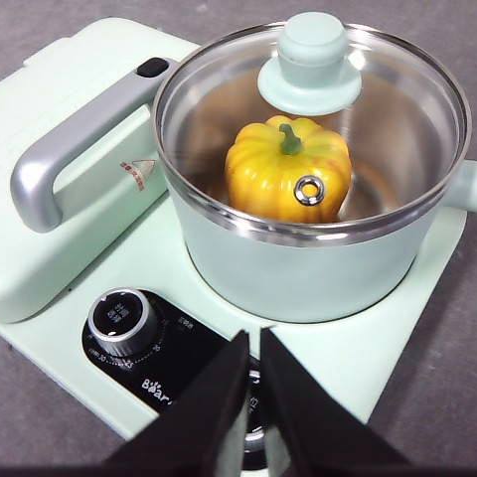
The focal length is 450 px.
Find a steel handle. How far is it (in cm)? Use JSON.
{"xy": [51, 169], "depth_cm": 24.4}
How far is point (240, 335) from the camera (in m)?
0.117
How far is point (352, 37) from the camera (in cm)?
25.3
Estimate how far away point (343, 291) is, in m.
0.233
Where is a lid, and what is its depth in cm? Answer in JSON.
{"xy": [312, 129], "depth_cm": 28.0}
